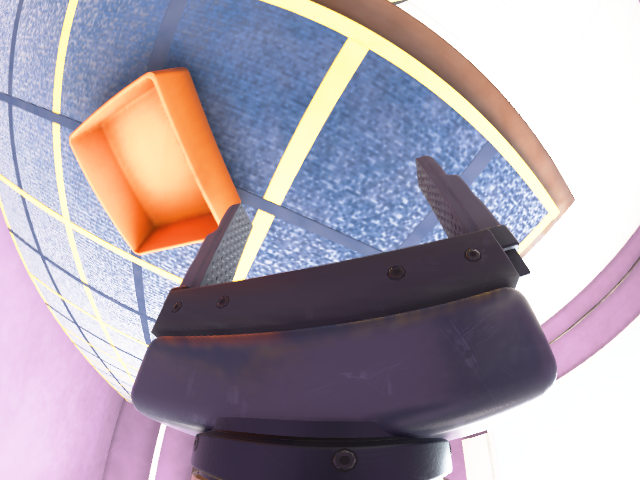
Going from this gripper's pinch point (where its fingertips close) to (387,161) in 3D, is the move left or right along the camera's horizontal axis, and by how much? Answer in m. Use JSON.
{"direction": "right", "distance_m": 0.052}

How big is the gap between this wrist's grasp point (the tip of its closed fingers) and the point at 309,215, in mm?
90

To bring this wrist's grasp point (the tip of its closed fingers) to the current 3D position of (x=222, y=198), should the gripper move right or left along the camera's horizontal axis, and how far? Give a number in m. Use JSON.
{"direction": "left", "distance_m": 0.083}

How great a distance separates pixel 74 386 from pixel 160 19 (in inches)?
65.16

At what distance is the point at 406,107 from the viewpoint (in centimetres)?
17.3

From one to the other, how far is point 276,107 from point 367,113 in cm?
7.1

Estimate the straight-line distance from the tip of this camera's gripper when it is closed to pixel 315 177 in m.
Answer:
0.068

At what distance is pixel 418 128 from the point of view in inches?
7.22

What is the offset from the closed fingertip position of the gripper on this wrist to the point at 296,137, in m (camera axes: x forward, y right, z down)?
(0.040, -0.024, -0.054)

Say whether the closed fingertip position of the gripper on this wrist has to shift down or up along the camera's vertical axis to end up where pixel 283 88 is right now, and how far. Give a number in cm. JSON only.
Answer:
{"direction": "up", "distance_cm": 8.6}

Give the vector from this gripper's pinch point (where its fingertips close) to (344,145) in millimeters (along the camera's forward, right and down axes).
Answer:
(44, 15, -48)

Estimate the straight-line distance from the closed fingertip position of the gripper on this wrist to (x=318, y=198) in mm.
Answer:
77

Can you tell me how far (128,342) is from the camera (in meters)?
0.497

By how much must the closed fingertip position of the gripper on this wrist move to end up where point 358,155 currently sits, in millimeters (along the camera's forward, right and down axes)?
(49, 27, -41)

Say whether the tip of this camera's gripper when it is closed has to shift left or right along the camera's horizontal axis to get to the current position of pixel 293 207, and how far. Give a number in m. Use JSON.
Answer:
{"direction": "left", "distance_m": 0.030}

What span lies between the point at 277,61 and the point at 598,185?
196.1cm

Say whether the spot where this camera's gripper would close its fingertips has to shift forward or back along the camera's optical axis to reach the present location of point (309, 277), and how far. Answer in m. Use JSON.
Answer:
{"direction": "back", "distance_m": 0.084}

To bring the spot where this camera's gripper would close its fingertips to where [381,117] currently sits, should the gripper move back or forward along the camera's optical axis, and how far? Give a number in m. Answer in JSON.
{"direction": "forward", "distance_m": 0.027}

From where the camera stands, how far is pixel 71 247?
0.938 ft

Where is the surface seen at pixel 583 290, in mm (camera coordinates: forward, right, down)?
(1528, 2630, 504)
